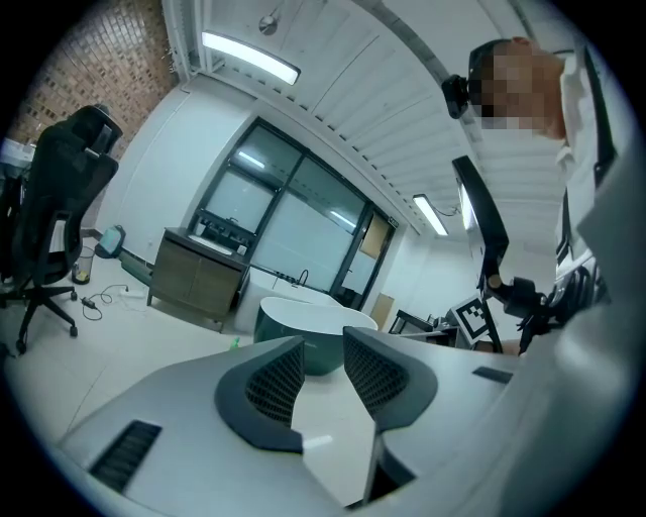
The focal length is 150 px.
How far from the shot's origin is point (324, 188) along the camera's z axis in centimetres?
246.3

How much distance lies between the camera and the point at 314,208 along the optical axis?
2.44 meters

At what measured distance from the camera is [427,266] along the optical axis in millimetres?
3110

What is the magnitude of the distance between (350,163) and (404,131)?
35.21 inches

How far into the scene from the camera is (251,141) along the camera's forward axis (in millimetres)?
1816

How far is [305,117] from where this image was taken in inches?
65.42

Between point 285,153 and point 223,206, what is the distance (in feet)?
3.98

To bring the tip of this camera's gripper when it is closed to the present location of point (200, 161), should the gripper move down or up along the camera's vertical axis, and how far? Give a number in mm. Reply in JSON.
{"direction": "up", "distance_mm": 1158}

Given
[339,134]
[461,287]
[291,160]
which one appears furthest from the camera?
[461,287]

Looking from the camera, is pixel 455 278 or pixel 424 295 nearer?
pixel 455 278

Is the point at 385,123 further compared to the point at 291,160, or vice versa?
the point at 291,160

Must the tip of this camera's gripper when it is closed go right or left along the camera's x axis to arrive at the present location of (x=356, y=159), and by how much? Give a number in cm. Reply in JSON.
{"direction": "right", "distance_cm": 49.7}

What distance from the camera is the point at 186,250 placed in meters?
0.99

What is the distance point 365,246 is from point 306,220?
1339 mm

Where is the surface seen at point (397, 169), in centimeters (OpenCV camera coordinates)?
(114.2, -137.4, 208.6)

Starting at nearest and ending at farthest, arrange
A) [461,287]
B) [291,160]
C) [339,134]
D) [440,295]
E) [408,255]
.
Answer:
[339,134]
[291,160]
[461,287]
[440,295]
[408,255]

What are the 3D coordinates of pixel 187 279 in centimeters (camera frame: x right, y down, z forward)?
(-113.8, 18.9, 101.8)

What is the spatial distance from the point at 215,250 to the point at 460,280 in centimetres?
391.3

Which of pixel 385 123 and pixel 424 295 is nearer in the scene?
pixel 385 123

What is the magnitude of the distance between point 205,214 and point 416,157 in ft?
9.49

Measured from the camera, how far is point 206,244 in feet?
3.75

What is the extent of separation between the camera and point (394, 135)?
1539mm

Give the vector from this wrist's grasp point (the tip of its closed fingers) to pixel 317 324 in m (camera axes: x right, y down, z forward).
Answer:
(-0.089, 0.748, 1.601)

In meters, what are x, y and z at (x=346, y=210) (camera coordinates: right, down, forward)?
(0.410, -0.846, 2.733)

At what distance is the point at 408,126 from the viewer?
1.32 metres

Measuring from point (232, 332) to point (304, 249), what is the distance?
5.158 feet

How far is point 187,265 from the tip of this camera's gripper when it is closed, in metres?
1.44
